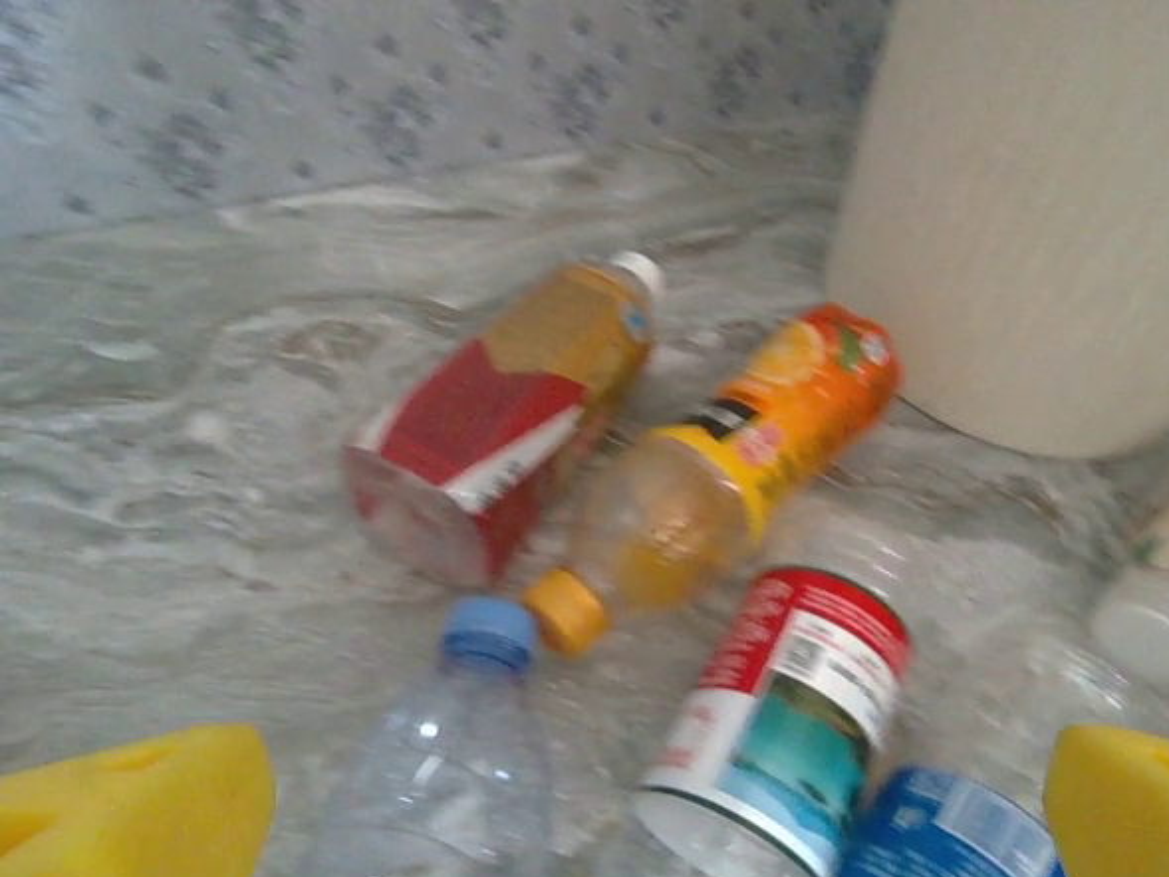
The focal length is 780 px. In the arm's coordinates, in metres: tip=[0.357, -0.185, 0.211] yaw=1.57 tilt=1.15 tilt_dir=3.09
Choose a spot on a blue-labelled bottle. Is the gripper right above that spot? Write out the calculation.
Blue-labelled bottle: at (943, 864)
Spot straight below the gripper: below the picture
Offset right in the picture ≈ 0.094 m
Offset up in the picture ≈ 0.023 m
Picture right, in the arm's axes = (cos(yaw), sin(yaw)) = (cos(1.57), sin(1.57)) = (0.001, 1.000)
Picture up, in the arm's axes = (-sin(yaw), cos(yaw)) = (-1.000, 0.001)
Move = offset right × picture right + offset up × picture up = 0.094 × (0.001, 1.000) + 0.023 × (-1.000, 0.001) = (-0.023, 0.094) m
New position = tip + move = (0.357, -0.185) + (-0.023, 0.094) = (0.334, -0.091) m
Length of the move = √((-0.023)² + 0.094²) = 0.097 m
Lined up (within 0.02 m)? 0.097 ≥ 0.02, so no
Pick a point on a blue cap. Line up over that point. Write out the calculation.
Blue cap: at (491, 631)
Spot straight below the gripper: below the picture
Offset right in the picture ≈ -0.040 m
Offset up in the picture ≈ 0.093 m
Picture right, in the arm's axes = (cos(yaw), sin(yaw)) = (cos(1.57), sin(1.57)) = (0.001, 1.000)
Picture up, in the arm's axes = (-sin(yaw), cos(yaw)) = (-1.000, 0.001)
Move = offset right × picture right + offset up × picture up = -0.040 × (0.001, 1.000) + 0.093 × (-1.000, 0.001) = (-0.093, -0.040) m
New position = tip + move = (0.357, -0.185) + (-0.093, -0.040) = (0.264, -0.225) m
Length of the move = √((-0.093)² + (-0.040)²) = 0.101 m
Lined up before the move (within 0.02 m)? 0.101 ≥ 0.02, so no
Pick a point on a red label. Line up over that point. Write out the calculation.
Red label: at (507, 407)
Spot straight below the gripper: below the picture
Offset right in the picture ≈ -0.043 m
Offset up in the picture ≈ 0.173 m
Picture right, in the arm's axes = (cos(yaw), sin(yaw)) = (cos(1.57), sin(1.57)) = (0.001, 1.000)
Picture up, in the arm's axes = (-sin(yaw), cos(yaw)) = (-1.000, 0.001)
Move = offset right × picture right + offset up × picture up = -0.043 × (0.001, 1.000) + 0.173 × (-1.000, 0.001) = (-0.173, -0.043) m
New position = tip + move = (0.357, -0.185) + (-0.173, -0.043) = (0.184, -0.228) m
Length of the move = √((-0.173)² + (-0.043)²) = 0.178 m
Lined up before the move (within 0.02 m)? 0.178 ≥ 0.02, so no
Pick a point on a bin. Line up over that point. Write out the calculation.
Bin: at (1072, 199)
Spot straight below the gripper: below the picture
Offset right in the picture ≈ 0.164 m
Offset up in the picture ≈ 0.236 m
Picture right, in the arm's axes = (cos(yaw), sin(yaw)) = (cos(1.57), sin(1.57)) = (0.001, 1.000)
Picture up, in the arm's axes = (-sin(yaw), cos(yaw)) = (-1.000, 0.001)
Move = offset right × picture right + offset up × picture up = 0.164 × (0.001, 1.000) + 0.236 × (-1.000, 0.001) = (-0.236, 0.164) m
New position = tip + move = (0.357, -0.185) + (-0.236, 0.164) = (0.121, -0.021) m
Length of the move = √((-0.236)² + 0.164²) = 0.287 m
Lined up before the move (within 0.02 m)? 0.287 ≥ 0.02, so no
